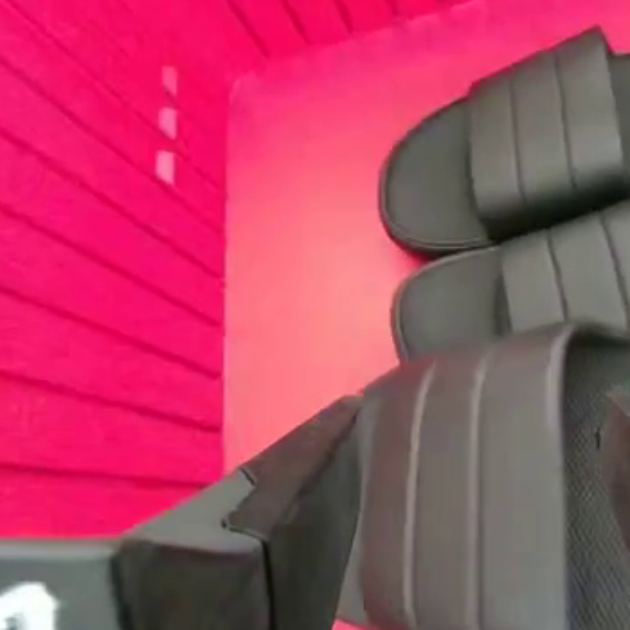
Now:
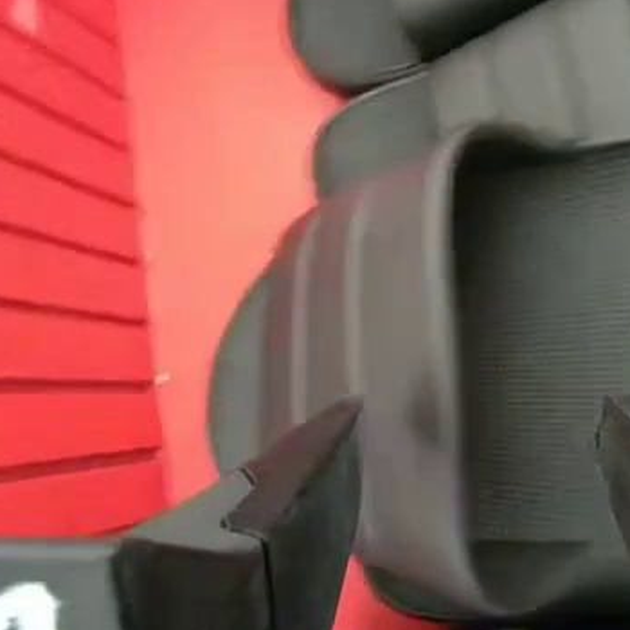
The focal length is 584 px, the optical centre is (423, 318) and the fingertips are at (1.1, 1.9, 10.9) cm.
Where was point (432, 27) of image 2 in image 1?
[505, 216]
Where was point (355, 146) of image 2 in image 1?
[431, 301]
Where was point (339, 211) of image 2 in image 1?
[460, 365]
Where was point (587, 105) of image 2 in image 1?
out of view
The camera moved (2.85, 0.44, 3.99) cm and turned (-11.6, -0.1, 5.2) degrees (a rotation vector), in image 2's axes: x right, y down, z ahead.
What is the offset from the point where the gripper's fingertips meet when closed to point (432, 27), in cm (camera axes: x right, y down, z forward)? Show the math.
Same point in image 1: (505, 216)
Lens distortion: small
Corrected for the turn = (505, 216) rotated by (11.6, 0.1, -5.2) degrees = (495, 80)
Parallax in x = 495 − 432 = 63 px
Pixels from centre = 495 − 423 = 72 px
Depth = (focal length × move right − pixels from centre × move ahead) / parallax = (584 × 2.85 − 72 × 3.99) / 63 = (1664.4 − 287.28) / 63 = 1377.12 / 63 = 21.9 cm
Right of the camera = (x − centre x) × depth / focal length = (432 − 423) × 21.9 / 584 = 0.3 cm
Down from the camera = (y − centre y) × depth / focal length = (27 − 318) × 21.9 / 584 = -10.9 cm
Offset = (right, down, depth) − fingertips = (0.3, -10.9, 21.9) − (1.1, 1.9, 10.9) = (-0.8, -12.8, 11.0) cm
Between the fingers? no
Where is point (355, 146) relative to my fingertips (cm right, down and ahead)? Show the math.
Same point in image 1: (431, 301)
Lens distortion: small
Corrected for the turn = (431, 301) rotated by (11.6, 0.1, -5.2) degrees = (425, 180)
Parallax in x = 425 − 355 = 70 px
Pixels from centre = 425 − 423 = 2 px
Depth = (focal length × move right − pixels from centre × move ahead) / parallax = (584 × 2.85 − 2 × 3.99) / 70 = (1664.4 − 7.98) / 70 = 1656.42 / 70 = 23.7 cm
Right of the camera = (x − centre x) × depth / focal length = (355 − 423) × 23.7 / 584 = -2.8 cm
Down from the camera = (y − centre y) × depth / focal length = (146 − 318) × 23.7 / 584 = -7.0 cm
Offset = (right, down, depth) − fingertips = (-2.8, -7.0, 23.7) − (1.1, 1.9, 10.9) = (-3.9, -8.9, 12.8) cm
Between the fingers? no
